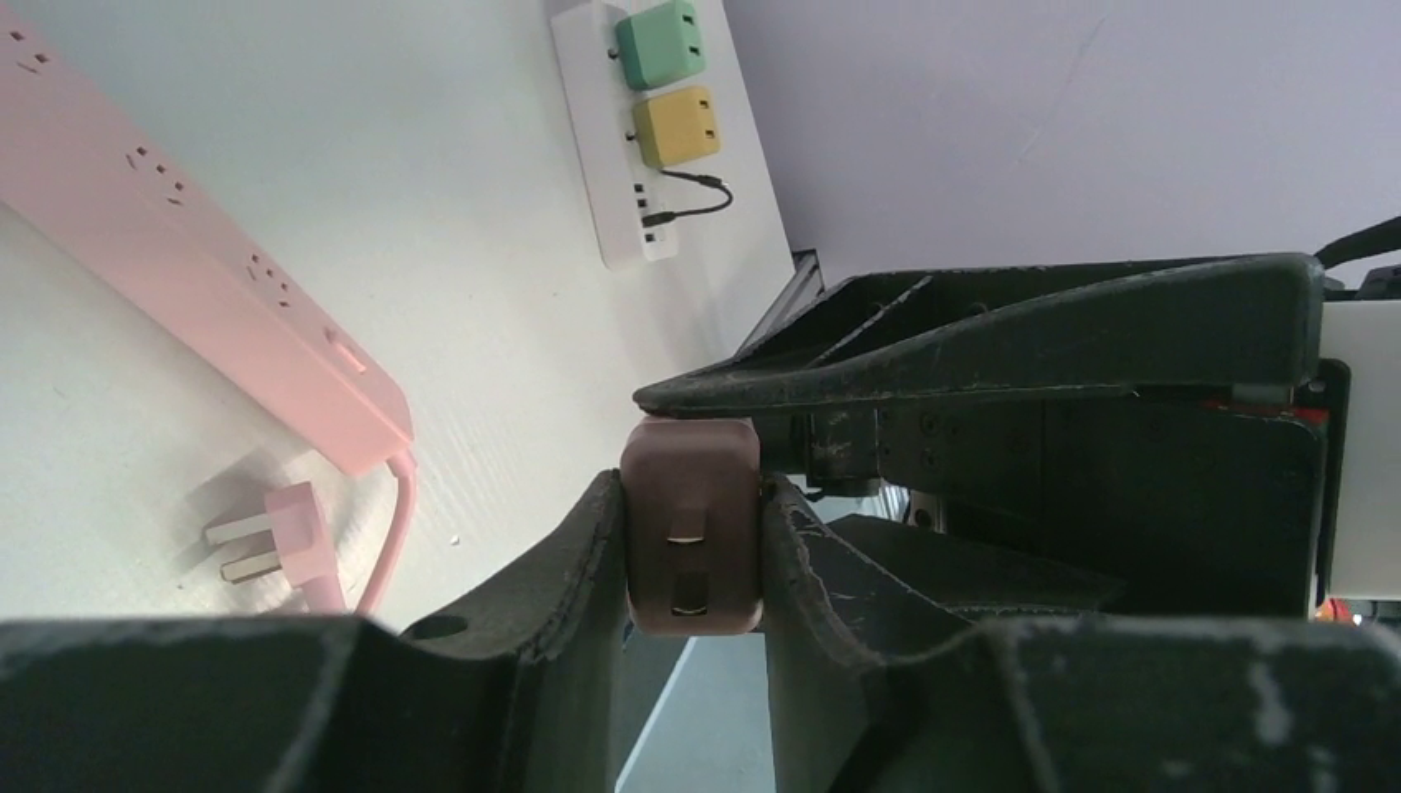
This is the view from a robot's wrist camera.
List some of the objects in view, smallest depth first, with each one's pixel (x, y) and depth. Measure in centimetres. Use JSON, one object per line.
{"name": "pink power strip", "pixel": [73, 166], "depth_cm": 19.5}
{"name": "pink power plug", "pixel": [303, 549], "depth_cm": 24.3}
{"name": "green plug", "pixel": [660, 47], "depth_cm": 42.7}
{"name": "yellow plug", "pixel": [678, 126], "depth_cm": 44.0}
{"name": "white power strip", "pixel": [622, 189], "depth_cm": 44.5}

